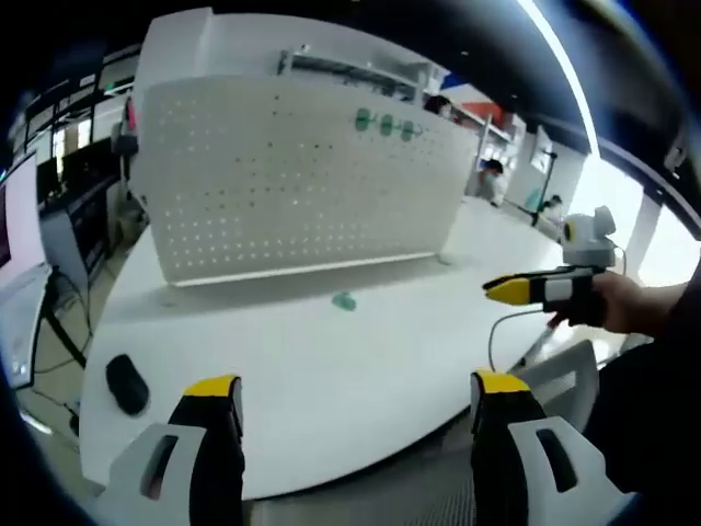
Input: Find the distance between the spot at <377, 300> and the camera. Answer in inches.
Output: 17.6 inches
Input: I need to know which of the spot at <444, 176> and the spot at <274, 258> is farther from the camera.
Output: The spot at <444, 176>
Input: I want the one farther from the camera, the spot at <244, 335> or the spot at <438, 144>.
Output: The spot at <438, 144>
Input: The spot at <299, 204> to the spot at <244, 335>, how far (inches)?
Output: 9.4 inches
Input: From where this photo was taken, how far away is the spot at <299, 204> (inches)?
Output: 15.5 inches
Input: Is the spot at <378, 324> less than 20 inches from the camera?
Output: Yes
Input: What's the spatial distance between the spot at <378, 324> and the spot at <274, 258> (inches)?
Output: 9.1 inches
